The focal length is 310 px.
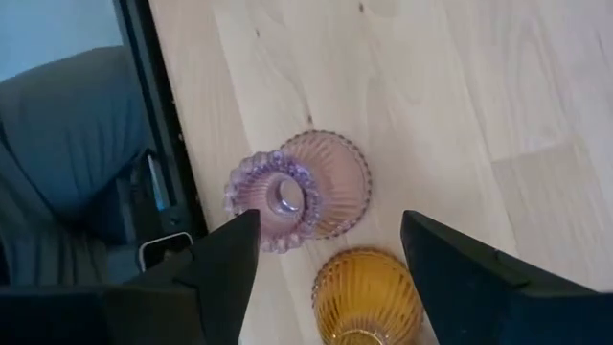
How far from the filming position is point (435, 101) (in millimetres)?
185

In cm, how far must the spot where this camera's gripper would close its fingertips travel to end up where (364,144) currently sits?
9.7

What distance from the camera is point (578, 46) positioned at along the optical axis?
16.7 centimetres

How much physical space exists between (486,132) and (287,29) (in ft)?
0.456

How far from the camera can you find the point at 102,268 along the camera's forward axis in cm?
54.2

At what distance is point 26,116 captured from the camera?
18.86 inches

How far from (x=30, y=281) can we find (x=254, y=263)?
1.964ft

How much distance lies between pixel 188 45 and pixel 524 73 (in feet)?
0.713

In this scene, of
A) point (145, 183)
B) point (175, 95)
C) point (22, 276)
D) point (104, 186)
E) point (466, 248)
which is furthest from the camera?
point (104, 186)

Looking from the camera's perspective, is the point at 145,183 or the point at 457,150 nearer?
the point at 457,150

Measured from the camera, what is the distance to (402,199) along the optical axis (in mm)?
191

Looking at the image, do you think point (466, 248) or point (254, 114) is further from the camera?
point (254, 114)

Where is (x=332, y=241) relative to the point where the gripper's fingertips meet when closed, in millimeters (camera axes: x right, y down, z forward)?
(7, 26, 93)

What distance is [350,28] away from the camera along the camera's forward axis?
196 millimetres

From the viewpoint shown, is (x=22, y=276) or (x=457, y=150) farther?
(x=22, y=276)

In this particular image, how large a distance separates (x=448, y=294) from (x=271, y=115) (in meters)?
0.160

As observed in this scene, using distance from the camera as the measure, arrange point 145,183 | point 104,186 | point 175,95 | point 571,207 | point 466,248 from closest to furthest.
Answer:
point 466,248 → point 571,207 → point 145,183 → point 175,95 → point 104,186

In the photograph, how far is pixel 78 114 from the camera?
19.59 inches

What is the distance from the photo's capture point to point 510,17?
0.174 m

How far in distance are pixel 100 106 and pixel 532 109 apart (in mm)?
577

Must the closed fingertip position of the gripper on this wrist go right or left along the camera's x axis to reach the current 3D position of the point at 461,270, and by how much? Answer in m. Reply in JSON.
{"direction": "right", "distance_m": 0.026}

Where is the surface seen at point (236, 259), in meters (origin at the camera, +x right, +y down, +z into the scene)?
(-0.018, 0.022, 0.080)

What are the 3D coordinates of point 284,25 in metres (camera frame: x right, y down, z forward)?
(-0.014, -0.097, 0.206)

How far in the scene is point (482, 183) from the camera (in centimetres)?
18.0

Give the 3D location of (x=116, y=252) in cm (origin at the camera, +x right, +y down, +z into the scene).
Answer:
(-10.7, 4.6, 17.5)

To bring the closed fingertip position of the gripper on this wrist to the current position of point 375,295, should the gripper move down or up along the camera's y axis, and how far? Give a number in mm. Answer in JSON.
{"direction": "down", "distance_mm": 52}

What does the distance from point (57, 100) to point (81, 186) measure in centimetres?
15.3
